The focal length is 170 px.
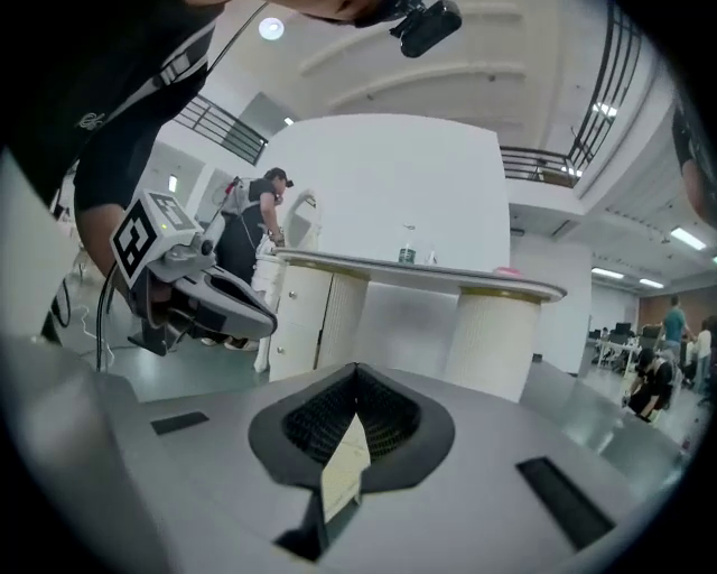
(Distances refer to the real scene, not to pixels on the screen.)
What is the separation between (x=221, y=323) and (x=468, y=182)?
47.04 inches

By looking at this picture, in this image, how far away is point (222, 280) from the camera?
15.9cm

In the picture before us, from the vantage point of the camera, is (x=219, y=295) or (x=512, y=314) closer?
(x=219, y=295)

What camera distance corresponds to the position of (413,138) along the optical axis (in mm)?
930

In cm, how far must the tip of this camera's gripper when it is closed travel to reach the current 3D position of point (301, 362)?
55.2

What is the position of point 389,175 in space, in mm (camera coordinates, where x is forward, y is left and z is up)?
(998, -203, 734)

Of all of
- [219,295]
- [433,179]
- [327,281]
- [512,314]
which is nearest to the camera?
[219,295]

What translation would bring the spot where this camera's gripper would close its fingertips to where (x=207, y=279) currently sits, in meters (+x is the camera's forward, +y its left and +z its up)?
(0.034, 0.149, 0.059)

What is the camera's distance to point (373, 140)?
107.1 cm

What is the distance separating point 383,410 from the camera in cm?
7.9

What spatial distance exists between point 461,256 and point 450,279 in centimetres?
57.7

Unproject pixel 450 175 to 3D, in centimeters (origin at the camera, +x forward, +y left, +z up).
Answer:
(83.0, -55.0, 66.0)

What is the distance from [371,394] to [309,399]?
1.53 inches

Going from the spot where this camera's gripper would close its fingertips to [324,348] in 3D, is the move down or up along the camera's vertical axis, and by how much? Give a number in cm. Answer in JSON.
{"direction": "down", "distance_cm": 17.3}

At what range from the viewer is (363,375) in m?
0.095

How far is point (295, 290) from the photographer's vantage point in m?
0.573

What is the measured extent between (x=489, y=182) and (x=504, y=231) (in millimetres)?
312

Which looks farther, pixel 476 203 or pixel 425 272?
pixel 476 203

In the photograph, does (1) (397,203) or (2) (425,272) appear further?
(1) (397,203)

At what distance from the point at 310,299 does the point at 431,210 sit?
0.813 metres

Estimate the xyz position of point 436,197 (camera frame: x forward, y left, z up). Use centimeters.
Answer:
(86.3, -44.8, 50.9)

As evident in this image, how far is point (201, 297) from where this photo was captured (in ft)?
0.375

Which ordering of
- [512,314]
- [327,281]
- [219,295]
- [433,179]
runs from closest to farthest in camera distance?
[219,295], [512,314], [327,281], [433,179]

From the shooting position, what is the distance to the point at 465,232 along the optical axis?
0.796 metres

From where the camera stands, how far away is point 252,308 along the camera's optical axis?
0.482ft

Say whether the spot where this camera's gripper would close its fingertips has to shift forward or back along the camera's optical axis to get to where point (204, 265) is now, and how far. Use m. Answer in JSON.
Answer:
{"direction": "forward", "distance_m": 0.045}

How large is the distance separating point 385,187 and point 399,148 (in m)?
0.341
